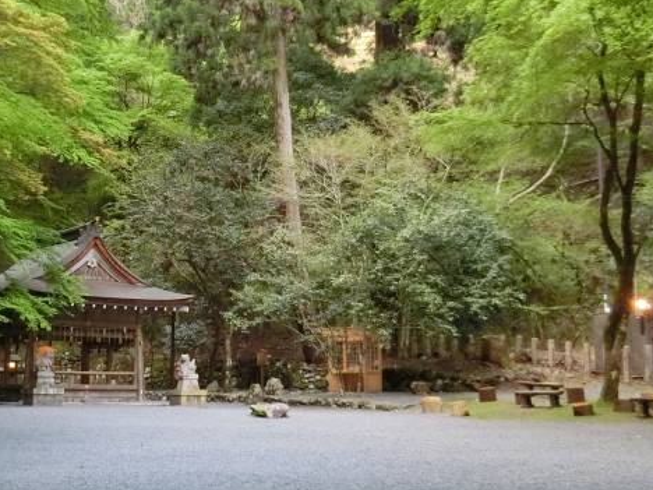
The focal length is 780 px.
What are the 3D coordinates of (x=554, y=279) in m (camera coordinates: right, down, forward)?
(5.02, 0.72, 18.81)

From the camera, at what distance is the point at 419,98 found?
19.6m

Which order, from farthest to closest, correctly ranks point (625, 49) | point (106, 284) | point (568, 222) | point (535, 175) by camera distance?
point (535, 175) > point (568, 222) > point (106, 284) > point (625, 49)

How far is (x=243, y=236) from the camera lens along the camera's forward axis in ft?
59.4

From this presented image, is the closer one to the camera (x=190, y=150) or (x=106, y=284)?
(x=106, y=284)

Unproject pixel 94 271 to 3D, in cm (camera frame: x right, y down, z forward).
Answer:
(-481, 55, 1576)

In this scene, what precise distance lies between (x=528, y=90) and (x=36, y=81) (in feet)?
21.8

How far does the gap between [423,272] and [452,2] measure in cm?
1066

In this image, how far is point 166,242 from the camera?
59.1 ft

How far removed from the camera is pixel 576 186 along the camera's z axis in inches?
913

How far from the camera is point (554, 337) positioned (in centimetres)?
2226

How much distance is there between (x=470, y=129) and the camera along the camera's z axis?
13.1m

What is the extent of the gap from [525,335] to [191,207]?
31.0ft

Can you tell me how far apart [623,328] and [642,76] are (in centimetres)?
393

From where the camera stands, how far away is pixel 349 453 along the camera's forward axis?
26.3ft

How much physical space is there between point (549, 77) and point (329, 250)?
7.19 meters

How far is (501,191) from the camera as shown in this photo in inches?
718

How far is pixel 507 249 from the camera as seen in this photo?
57.1ft

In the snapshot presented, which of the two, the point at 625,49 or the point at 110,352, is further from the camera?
the point at 110,352

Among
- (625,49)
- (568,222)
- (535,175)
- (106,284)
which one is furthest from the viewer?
(535,175)

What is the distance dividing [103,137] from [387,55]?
8.82 m

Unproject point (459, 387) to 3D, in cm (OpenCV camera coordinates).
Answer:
(284, 310, 1837)
